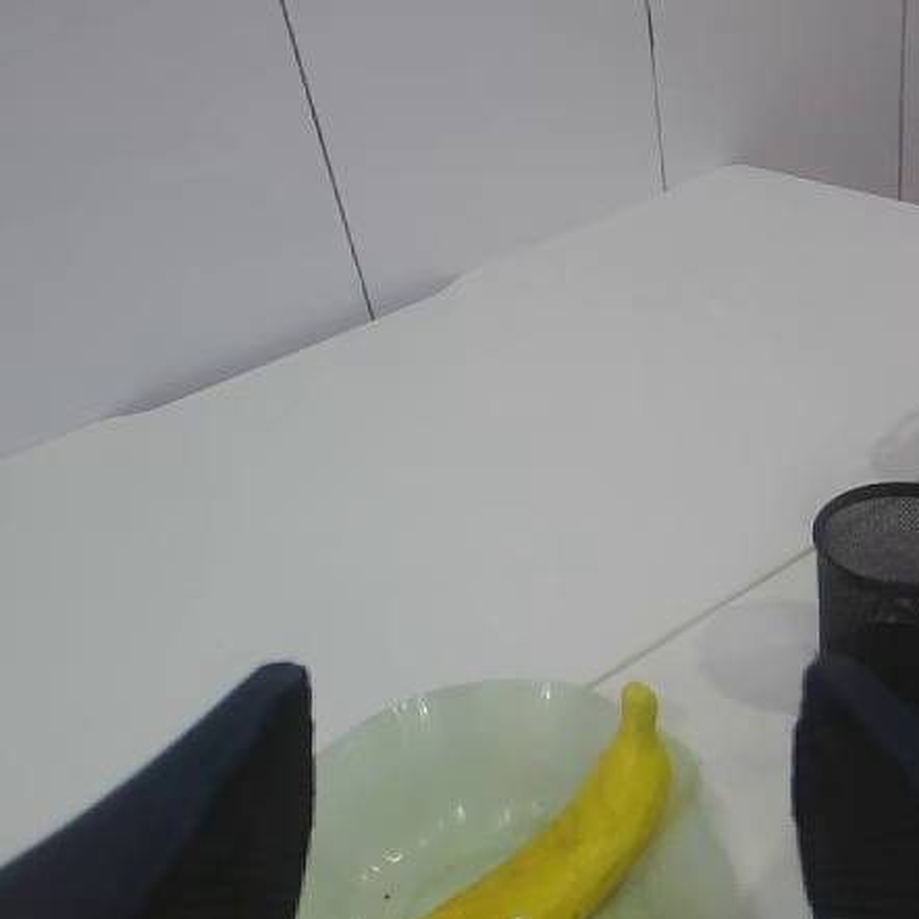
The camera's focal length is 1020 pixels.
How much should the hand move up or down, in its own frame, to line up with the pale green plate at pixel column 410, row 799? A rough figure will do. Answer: 10 inches down
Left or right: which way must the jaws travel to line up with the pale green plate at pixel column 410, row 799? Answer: Left
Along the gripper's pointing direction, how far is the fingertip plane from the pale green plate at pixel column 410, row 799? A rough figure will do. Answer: 12 inches
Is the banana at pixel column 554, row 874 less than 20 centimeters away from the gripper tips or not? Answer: No
